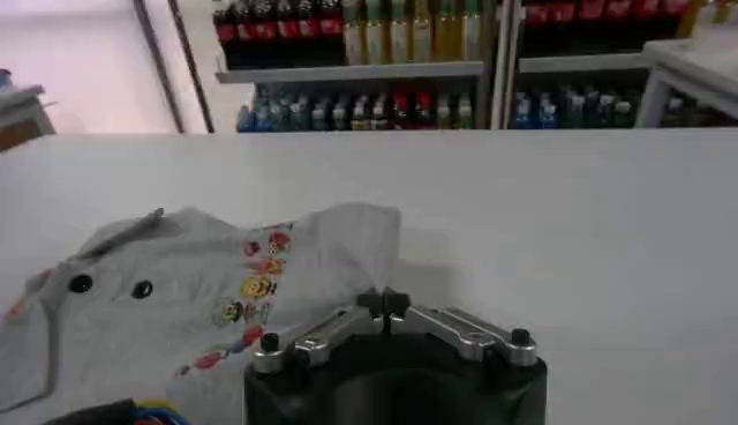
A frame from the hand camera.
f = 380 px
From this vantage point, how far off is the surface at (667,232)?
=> Around 32.0 centimeters.
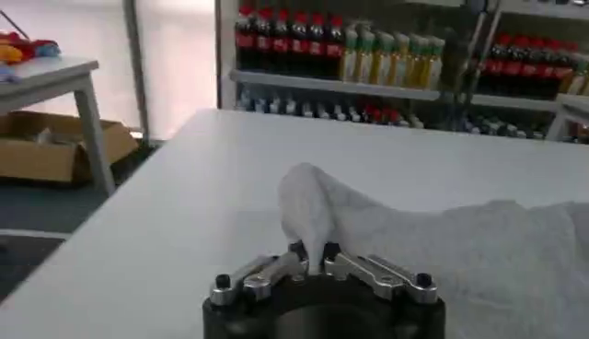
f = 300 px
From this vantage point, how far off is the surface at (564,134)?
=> Around 116.2 centimeters.
